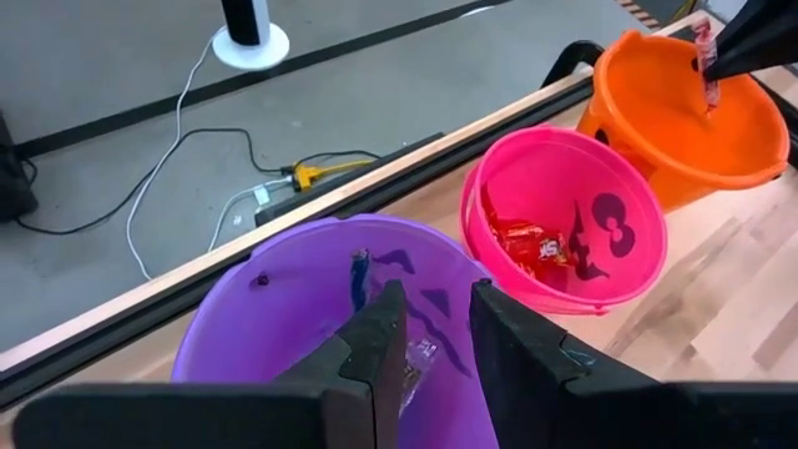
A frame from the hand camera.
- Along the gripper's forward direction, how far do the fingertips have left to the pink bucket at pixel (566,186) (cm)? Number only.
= 25.4
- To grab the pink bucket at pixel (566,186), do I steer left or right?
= right
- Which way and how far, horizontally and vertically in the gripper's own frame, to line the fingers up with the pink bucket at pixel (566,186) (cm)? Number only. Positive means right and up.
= [13.5, -3.2]
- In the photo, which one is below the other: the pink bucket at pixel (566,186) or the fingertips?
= the fingertips
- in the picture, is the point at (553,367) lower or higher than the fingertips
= lower
